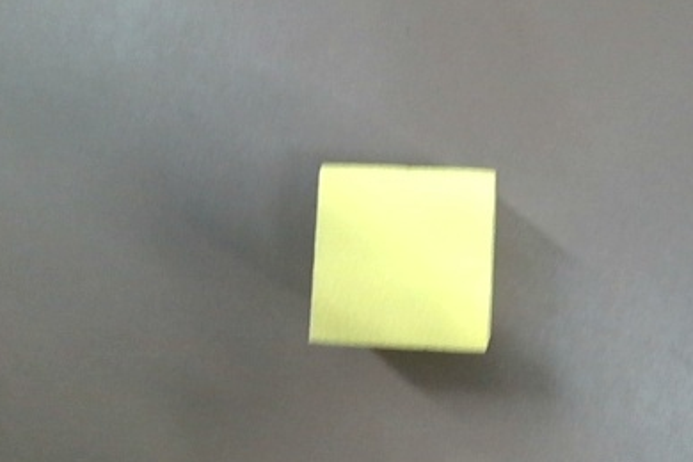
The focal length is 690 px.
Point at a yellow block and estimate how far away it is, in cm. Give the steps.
Location: (404, 233)
Endpoints: (399, 347), (408, 167)
Size in pixels = √((408 - 399)² + (347 - 167)²) = 180 px
True size ≈ 6.0 cm
Depth = focal length × true size / size in pixels = 690 × 6.0 / 180 = 23.0 cm
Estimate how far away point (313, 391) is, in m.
0.286
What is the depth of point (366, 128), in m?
0.296
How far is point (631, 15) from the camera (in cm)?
29.3
